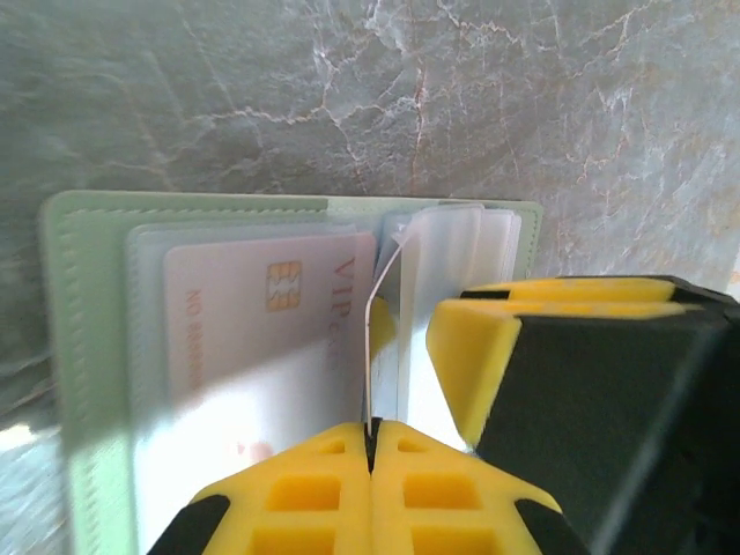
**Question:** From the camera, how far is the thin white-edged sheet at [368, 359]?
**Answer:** roughly 12.2 centimetres

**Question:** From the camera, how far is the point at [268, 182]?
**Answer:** roughly 10.4 centimetres

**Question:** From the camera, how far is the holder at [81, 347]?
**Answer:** roughly 8.8 centimetres

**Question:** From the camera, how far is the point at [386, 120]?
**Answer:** roughly 12.1 centimetres

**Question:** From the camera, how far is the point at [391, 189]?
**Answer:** roughly 12.8 centimetres

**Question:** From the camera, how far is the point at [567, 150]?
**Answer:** roughly 18.5 centimetres

